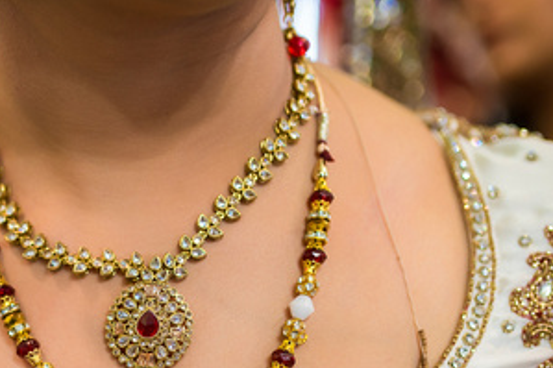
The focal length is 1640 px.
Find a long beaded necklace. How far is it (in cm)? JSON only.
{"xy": [287, 330], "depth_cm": 62.4}
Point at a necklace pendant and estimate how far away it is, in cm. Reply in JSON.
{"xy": [147, 339], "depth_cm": 62.8}
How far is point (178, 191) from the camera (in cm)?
64.7
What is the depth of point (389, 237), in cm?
64.0
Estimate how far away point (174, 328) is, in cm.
62.8
